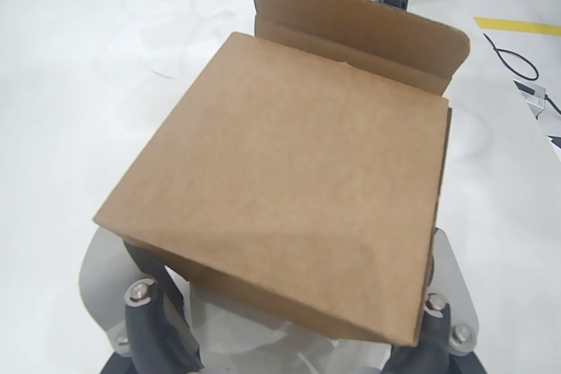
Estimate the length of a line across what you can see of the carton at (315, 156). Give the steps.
Physical span ~ 9.7 cm
Endpoints: (173, 109), (437, 197)
Span in pixels = sqrt((437 - 173)**2 + (197 - 109)**2) = 278 px
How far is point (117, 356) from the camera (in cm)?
7.7
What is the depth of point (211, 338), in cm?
12.3
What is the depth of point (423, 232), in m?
0.081
